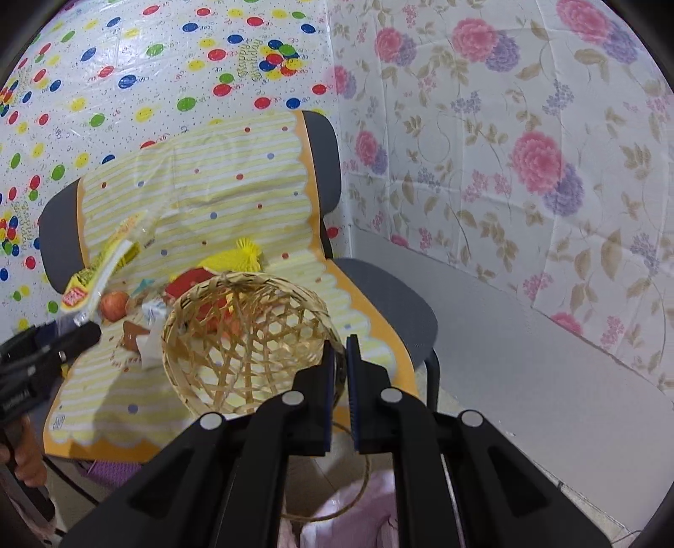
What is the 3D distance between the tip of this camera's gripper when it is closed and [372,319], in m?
0.220

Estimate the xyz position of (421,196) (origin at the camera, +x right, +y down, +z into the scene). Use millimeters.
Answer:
(207, -216, 584)

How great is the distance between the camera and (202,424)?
0.062 metres

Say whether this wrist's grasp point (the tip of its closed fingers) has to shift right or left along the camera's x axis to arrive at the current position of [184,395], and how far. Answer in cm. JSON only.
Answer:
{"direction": "left", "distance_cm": 8.4}

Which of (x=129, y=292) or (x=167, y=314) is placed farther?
(x=129, y=292)

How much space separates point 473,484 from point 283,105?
84.0cm

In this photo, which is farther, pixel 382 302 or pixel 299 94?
pixel 299 94

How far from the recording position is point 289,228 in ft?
1.799

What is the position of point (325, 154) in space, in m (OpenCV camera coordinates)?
(-0.023, -0.283, 0.514)

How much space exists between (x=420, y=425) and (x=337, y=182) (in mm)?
545

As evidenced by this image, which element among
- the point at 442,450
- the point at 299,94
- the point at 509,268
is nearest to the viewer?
the point at 442,450

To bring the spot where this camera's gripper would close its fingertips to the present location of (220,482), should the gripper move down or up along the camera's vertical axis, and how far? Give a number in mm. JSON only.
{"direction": "down", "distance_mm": 18}

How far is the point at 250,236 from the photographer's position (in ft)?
1.735

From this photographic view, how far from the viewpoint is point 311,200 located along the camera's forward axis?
533 millimetres

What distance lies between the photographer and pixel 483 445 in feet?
0.173

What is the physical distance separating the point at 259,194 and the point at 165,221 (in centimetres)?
20.8

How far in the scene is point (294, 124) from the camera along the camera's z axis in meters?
0.488

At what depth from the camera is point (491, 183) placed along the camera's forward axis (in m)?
0.407

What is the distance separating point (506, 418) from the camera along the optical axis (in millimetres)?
516

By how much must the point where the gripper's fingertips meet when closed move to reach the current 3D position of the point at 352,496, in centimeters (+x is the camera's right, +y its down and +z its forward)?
(2.3, 27.7, 16.2)

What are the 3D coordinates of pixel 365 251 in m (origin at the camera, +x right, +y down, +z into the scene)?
(0.099, -0.116, 0.891)

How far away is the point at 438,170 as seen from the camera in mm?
509

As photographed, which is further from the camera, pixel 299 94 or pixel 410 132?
pixel 299 94

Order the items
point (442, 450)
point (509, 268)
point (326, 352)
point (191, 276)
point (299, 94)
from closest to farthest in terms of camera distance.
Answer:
point (442, 450), point (326, 352), point (191, 276), point (509, 268), point (299, 94)

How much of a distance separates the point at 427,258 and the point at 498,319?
0.244 m

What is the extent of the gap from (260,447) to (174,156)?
57.5cm

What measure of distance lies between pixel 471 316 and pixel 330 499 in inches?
19.56
